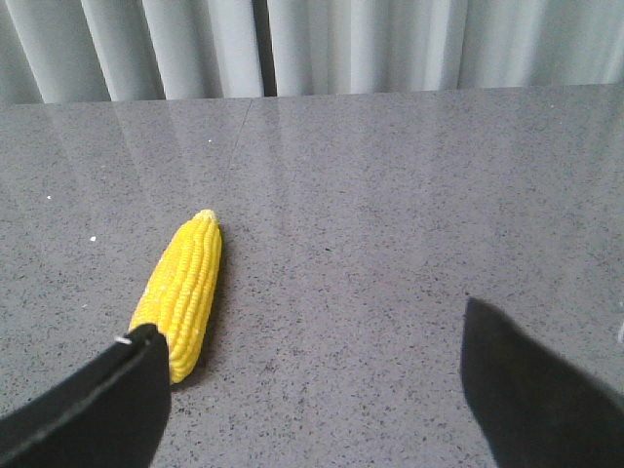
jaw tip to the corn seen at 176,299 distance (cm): 24.2
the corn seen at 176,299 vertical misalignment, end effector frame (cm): 9.8 down
